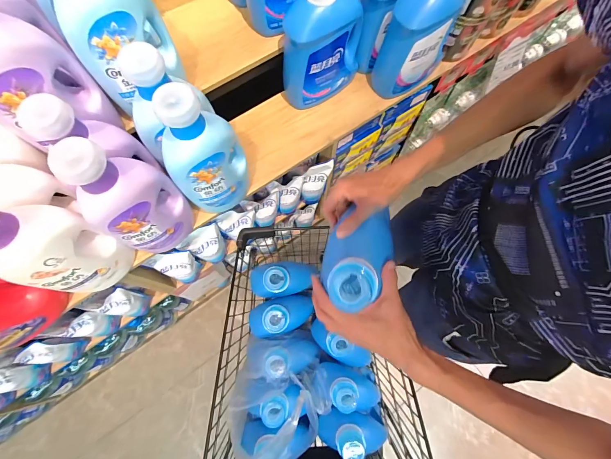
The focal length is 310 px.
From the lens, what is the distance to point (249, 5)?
0.703 meters

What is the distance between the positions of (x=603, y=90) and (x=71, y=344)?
3.783ft

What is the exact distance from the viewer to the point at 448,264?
1.399 ft

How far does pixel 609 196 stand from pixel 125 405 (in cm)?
161.0

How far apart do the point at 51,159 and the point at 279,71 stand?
1.738 ft

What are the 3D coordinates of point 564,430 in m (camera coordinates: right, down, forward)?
(0.257, 0.199, 0.303)

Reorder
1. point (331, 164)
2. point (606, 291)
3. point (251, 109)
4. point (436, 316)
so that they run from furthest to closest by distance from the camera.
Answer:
point (331, 164) > point (251, 109) > point (436, 316) > point (606, 291)

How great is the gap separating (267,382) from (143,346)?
2.918 feet

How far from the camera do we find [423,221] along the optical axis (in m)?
0.524

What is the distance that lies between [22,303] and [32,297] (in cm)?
1.6

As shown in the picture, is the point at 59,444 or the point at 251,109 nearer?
the point at 251,109

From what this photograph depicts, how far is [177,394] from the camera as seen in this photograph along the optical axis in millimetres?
1287

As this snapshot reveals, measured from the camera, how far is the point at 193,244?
32.34 inches

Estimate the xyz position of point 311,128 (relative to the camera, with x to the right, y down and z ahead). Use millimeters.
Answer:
(14, -259, 779)

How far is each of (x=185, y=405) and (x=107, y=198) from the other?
114.1cm

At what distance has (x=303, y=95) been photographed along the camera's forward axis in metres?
0.751

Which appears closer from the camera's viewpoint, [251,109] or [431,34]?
[431,34]

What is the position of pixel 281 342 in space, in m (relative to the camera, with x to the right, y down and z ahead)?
(-0.054, 0.257, 0.694)

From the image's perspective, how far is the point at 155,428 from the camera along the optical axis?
123.0 centimetres

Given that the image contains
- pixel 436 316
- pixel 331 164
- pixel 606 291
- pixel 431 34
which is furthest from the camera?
pixel 331 164

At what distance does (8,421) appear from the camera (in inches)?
40.73

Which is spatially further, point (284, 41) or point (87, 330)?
point (87, 330)

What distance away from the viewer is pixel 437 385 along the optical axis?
1.161 feet
